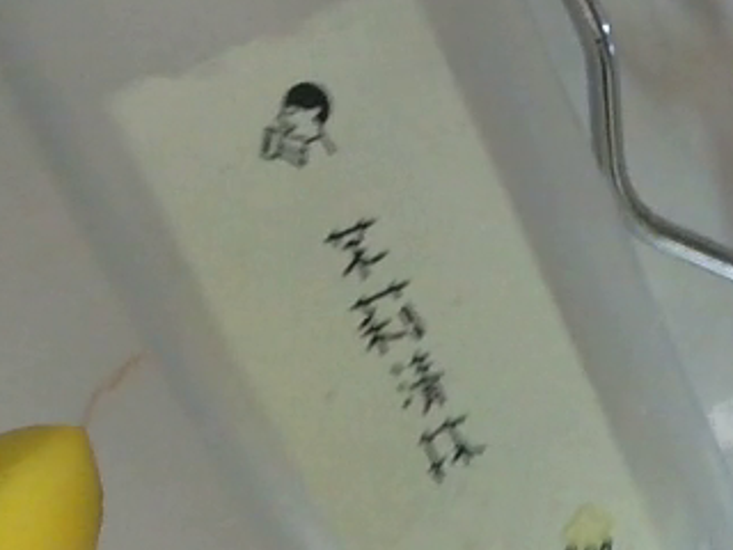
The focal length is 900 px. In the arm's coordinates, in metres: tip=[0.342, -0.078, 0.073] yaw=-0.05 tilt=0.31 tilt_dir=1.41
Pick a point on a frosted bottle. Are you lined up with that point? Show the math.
Frosted bottle: at (385, 289)
Spot straight below the gripper: (481, 460)
Gap right in the picture ≈ -0.010 m
Gap up in the picture ≈ 0.019 m
Picture right, in the arm's axes = (cos(yaw), sin(yaw)) = (cos(-0.05), sin(-0.05)) = (0.999, -0.050)
Picture up, in the arm's axes = (-sin(yaw), cos(yaw)) = (0.050, 0.999)
Move = gap right × picture right + gap up × picture up = -0.010 × (0.999, -0.050) + 0.019 × (0.050, 0.999) = (-0.009, 0.019) m
New position = tip + move = (0.342, -0.078) + (-0.009, 0.019) = (0.333, -0.059) m
Distance to move = √((-0.009)² + 0.019²) = 0.021 m
Lined up (within 0.02 m)? 0.021 ≥ 0.02, so no
